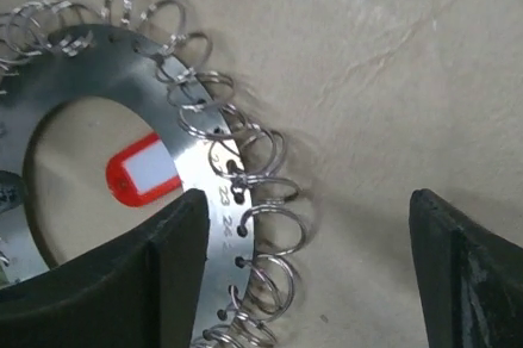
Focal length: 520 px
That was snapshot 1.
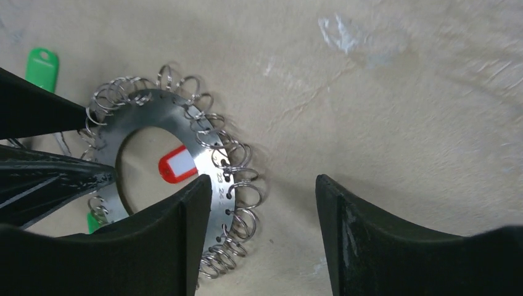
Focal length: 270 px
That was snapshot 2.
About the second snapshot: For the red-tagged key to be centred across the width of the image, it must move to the right.
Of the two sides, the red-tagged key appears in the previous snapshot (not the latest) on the left.
